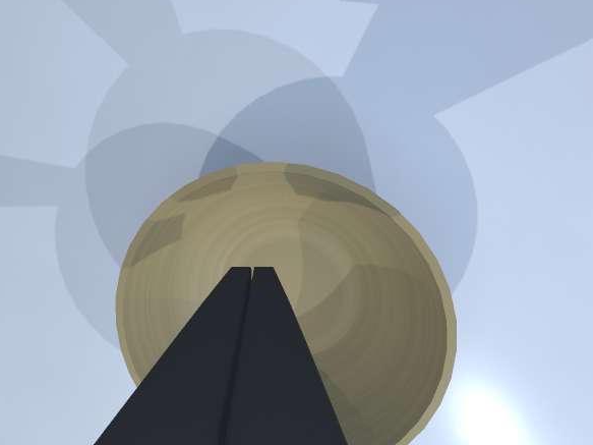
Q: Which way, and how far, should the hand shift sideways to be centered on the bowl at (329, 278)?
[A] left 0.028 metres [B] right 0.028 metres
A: [B] right 0.028 metres
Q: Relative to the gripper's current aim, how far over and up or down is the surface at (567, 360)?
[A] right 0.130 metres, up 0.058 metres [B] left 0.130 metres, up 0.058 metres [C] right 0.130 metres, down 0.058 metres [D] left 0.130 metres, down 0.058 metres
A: [C] right 0.130 metres, down 0.058 metres
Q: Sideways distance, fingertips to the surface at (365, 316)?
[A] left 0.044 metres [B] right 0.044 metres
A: [B] right 0.044 metres
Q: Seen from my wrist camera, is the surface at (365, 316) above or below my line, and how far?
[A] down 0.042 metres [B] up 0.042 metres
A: [A] down 0.042 metres
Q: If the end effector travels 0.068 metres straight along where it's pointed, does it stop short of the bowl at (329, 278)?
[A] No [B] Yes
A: [A] No
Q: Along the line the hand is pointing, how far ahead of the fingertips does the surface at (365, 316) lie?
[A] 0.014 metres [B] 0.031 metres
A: [B] 0.031 metres
